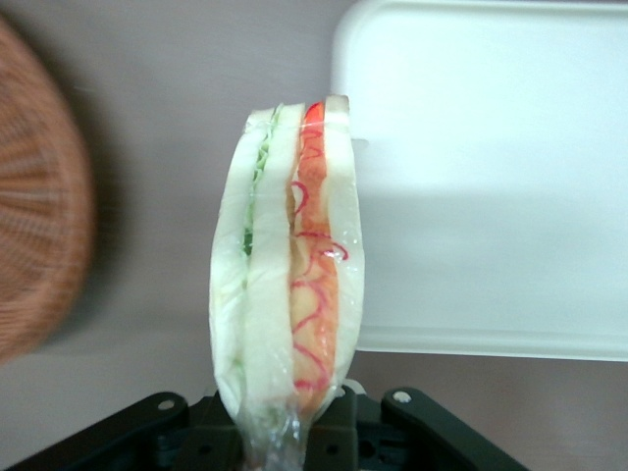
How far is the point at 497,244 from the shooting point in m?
0.304

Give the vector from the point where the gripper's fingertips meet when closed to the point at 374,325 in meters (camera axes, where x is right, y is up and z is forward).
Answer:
(0.061, -0.020, 0.162)

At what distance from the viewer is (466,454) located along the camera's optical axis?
0.291ft

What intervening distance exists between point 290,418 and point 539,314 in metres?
0.300

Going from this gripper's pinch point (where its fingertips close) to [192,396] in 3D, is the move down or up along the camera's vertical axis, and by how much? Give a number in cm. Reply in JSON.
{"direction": "down", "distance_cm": 9.4}

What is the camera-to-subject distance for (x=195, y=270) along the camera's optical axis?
318 millimetres

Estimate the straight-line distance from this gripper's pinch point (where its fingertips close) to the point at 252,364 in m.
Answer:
0.069

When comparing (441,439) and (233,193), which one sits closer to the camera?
(441,439)

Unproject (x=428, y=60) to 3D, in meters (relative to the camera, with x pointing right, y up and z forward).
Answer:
(0.079, 0.127, 0.267)

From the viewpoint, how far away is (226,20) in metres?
0.266

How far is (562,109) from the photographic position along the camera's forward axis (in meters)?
0.273

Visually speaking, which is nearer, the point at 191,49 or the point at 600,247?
the point at 191,49

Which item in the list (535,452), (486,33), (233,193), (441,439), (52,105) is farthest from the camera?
(535,452)

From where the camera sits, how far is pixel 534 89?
271mm

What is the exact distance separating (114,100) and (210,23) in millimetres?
91

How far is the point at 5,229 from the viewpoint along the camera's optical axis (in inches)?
11.77

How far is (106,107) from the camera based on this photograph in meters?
0.281

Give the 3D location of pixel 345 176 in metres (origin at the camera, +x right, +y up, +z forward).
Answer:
(0.009, 0.021, 0.123)

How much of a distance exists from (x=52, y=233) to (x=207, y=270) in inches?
4.81

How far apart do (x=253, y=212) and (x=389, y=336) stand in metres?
0.243

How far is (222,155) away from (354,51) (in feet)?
0.403

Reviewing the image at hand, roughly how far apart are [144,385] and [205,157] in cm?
22.0

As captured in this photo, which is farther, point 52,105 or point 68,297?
point 68,297

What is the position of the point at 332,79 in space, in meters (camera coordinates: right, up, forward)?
(0.011, 0.116, 0.275)

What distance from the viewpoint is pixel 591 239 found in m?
0.300

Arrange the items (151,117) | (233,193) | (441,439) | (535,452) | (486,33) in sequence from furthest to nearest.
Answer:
(535,452) → (151,117) → (486,33) → (233,193) → (441,439)

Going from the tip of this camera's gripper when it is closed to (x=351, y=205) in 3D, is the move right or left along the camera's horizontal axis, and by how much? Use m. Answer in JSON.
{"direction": "right", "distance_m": 0.023}
